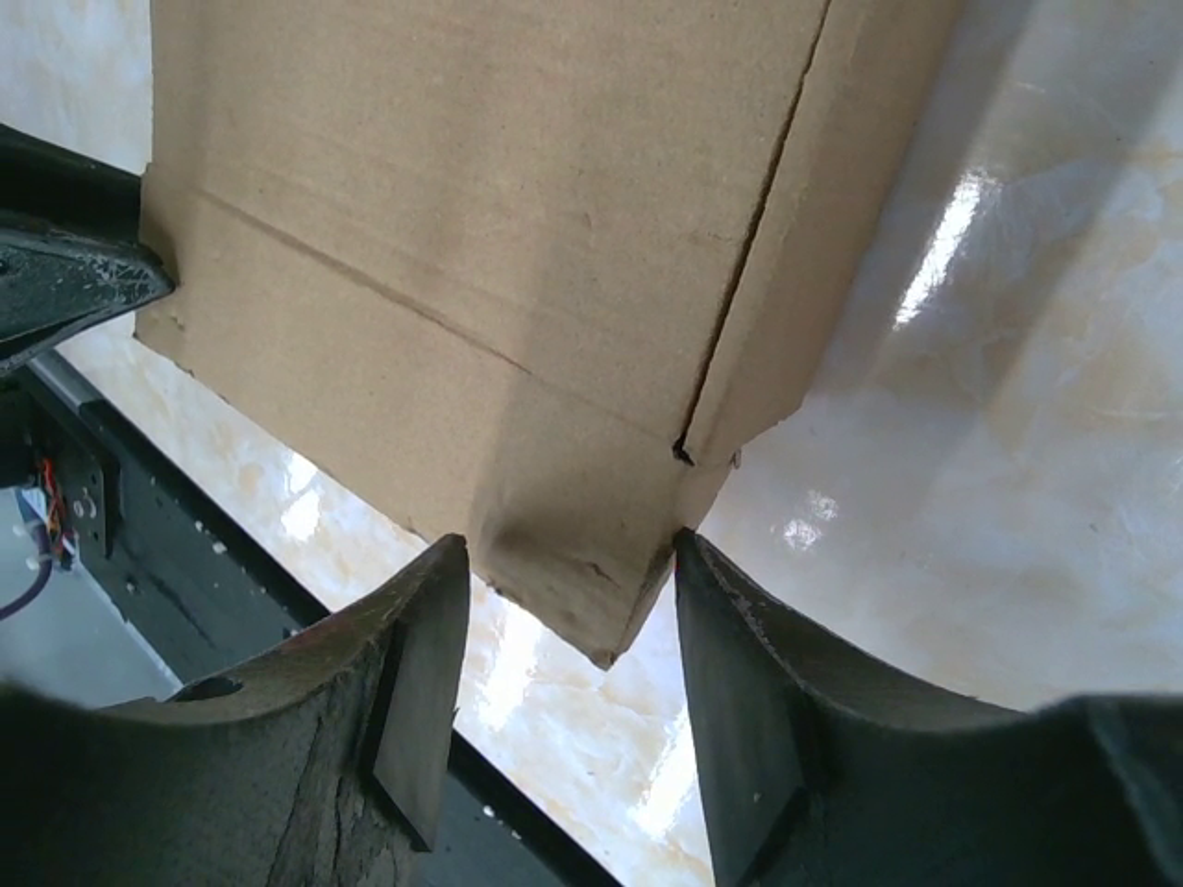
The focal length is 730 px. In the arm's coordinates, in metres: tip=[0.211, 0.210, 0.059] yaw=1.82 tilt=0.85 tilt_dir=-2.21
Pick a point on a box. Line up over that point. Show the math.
Box: at (514, 257)
Spot straight below the gripper: (573, 547)
Error right in the image ≈ -0.007 m
Error up in the image ≈ 0.058 m
Image right, in the arm's axes = (cos(yaw), sin(yaw)) = (cos(1.82), sin(1.82)) = (-0.247, 0.969)
Image up, in the arm's axes = (-sin(yaw), cos(yaw)) = (-0.969, -0.247)
Move = error right · image right + error up · image up = -0.007 · (-0.247, 0.969) + 0.058 · (-0.969, -0.247) = (-0.054, -0.021) m
New position = tip + move = (0.211, 0.210) + (-0.054, -0.021) = (0.157, 0.189) m
Length of the move = √((-0.054)² + (-0.021)²) = 0.058 m
Lined up before the move (within 0.02 m)? 0.058 ≥ 0.02, so no
